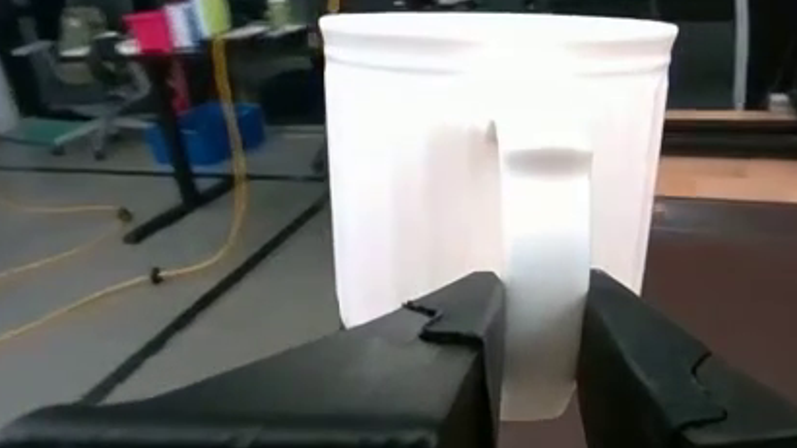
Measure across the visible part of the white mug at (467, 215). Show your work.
True size ≈ 7.5 cm
Opposite edges: (331, 212), (647, 220)
Size in the image = √((647 − 331)² + (220 − 212)²) = 316 px
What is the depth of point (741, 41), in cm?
90.3
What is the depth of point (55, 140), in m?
4.056
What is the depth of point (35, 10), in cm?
439.3
